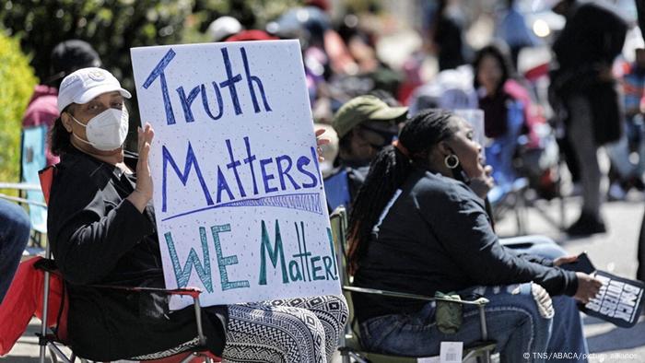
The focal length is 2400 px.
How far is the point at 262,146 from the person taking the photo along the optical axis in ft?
27.5

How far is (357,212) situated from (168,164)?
1.77m

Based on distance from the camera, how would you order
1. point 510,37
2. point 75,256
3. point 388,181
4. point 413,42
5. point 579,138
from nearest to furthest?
point 75,256 → point 388,181 → point 579,138 → point 510,37 → point 413,42

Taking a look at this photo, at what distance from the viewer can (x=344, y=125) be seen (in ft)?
39.7

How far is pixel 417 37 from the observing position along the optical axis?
2640 inches

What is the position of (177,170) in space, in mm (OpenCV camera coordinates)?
(-493, -36, 8148)

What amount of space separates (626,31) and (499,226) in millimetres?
3621

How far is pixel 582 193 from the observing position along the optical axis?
19375 millimetres

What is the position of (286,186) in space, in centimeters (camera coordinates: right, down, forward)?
(-13, 2, 843)

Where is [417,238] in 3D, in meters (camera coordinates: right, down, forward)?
(0.37, 0.22, 9.30)

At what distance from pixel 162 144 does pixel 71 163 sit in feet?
1.16

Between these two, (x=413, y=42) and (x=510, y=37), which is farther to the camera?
(x=413, y=42)

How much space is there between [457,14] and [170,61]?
23.4 meters

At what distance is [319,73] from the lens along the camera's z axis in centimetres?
2525

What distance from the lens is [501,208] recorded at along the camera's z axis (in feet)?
59.8

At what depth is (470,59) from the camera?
31.6 m

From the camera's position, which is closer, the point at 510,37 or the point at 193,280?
the point at 193,280

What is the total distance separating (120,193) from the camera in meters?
8.46

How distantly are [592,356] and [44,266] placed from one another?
441 centimetres

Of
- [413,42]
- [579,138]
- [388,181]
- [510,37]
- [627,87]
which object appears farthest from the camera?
[413,42]

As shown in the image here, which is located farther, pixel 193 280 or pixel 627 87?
pixel 627 87

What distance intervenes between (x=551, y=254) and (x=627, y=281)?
0.94 meters

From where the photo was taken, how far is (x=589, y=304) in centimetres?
965
